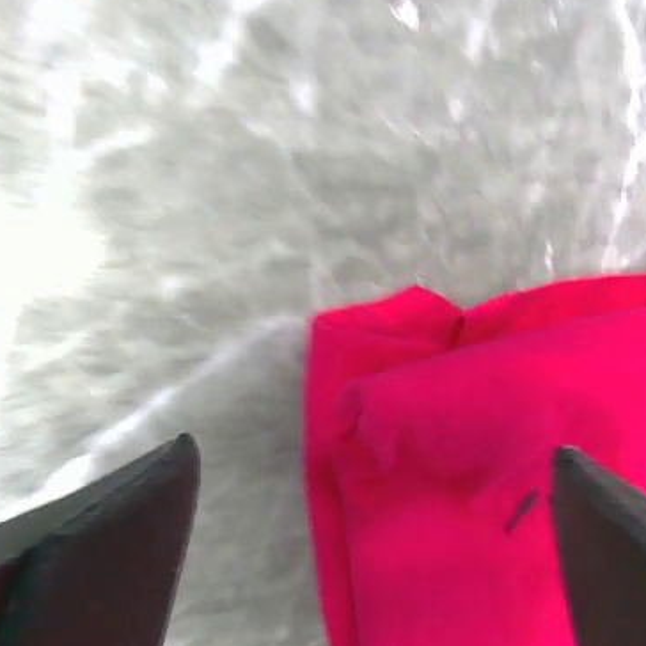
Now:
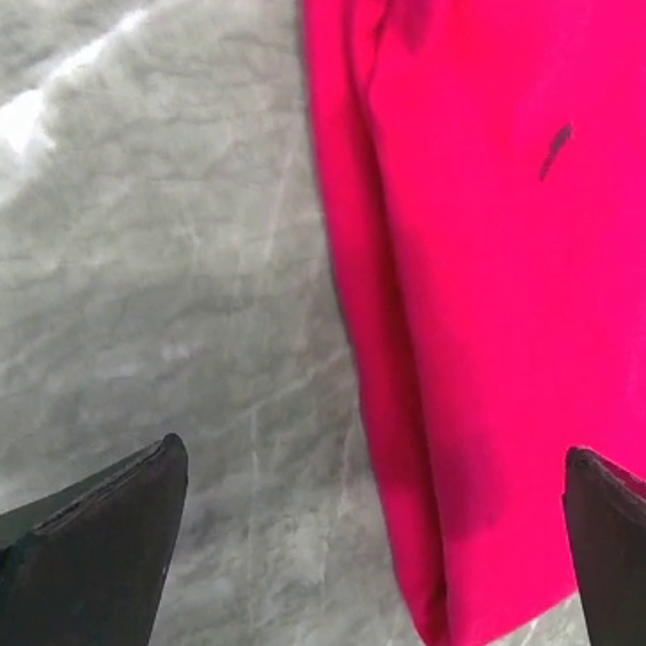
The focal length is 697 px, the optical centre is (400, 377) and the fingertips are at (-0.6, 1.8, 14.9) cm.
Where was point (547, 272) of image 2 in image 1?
[506, 593]
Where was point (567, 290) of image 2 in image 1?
[526, 606]
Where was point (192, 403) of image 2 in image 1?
out of view
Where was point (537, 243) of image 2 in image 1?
[497, 569]
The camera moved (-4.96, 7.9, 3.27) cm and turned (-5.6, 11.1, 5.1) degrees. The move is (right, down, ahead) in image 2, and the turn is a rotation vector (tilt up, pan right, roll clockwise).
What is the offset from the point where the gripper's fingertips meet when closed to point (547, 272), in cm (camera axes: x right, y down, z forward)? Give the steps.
Match in image 1: (506, 593)
Lens distortion: small
With the camera's turn undone = (506, 593) rotated by (5.6, -11.1, -5.1) degrees = (384, 514)
Disparity in y = 514 - 272 = 242 px
Pixels from centre = 514 - 377 = 137 px
Depth = (focal length × move down - pixels from centre × move ahead) / disparity = (697 × 7.9 - 137 × 3.27) / 242 = (5506.3 - 447.99) / 242 = 5058.31 / 242 = 20.9 cm
Right of the camera = (x - centre x) × depth / focal length = (547 - 400) × 20.9 / 697 = 4.4 cm
Down from the camera = (y - centre y) × depth / focal length = (272 - 377) × 20.9 / 697 = -3.1 cm
From the fingertips = (right, down, depth) - fingertips = (4.4, -3.1, 20.9) - (-0.6, 1.8, 14.9) = (5.0, -4.9, 6.0) cm
Between the fingers? no
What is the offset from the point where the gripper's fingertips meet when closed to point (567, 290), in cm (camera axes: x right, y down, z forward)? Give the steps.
Match in image 1: (526, 606)
Lens distortion: small
With the camera's turn undone = (526, 606) rotated by (5.6, -11.1, -5.1) degrees = (404, 524)
Disparity in y = 524 - 290 = 234 px
Pixels from centre = 524 - 377 = 147 px
Depth = (focal length × move down - pixels from centre × move ahead) / disparity = (697 × 7.9 - 147 × 3.27) / 234 = (5506.3 - 480.69) / 234 = 5025.61 / 234 = 21.5 cm
Right of the camera = (x - centre x) × depth / focal length = (567 - 400) × 21.5 / 697 = 5.2 cm
Down from the camera = (y - centre y) × depth / focal length = (290 - 377) × 21.5 / 697 = -2.7 cm
From the fingertips = (right, down, depth) - fingertips = (5.2, -2.7, 21.5) - (-0.6, 1.8, 14.9) = (5.8, -4.5, 6.6) cm
Between the fingers? no
